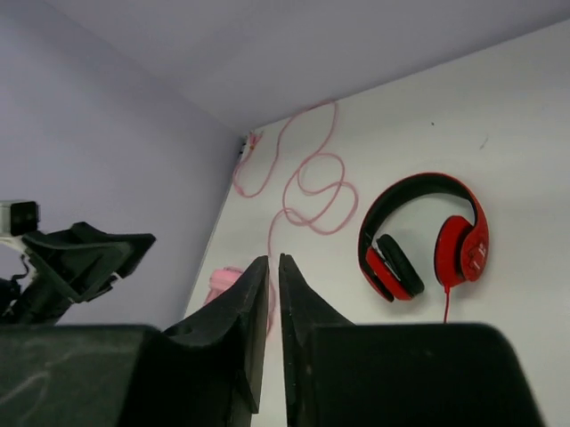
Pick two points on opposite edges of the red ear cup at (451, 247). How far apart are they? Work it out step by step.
Actual span ≈ 8.2 cm
Edges: (446, 287), (457, 215)
Span in the image = √((457 - 446)² + (287 - 215)²) = 73 px
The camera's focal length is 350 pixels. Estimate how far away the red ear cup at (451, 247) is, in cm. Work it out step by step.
Depth = focal length × actual span / span in the image = 350 × 8.2 / 73 = 39.3 cm
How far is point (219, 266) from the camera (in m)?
0.840
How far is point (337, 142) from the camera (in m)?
0.722
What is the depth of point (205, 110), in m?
0.998
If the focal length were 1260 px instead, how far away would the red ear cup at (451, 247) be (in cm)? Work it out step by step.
Depth = focal length × actual span / span in the image = 1260 × 8.2 / 73 = 141.5 cm
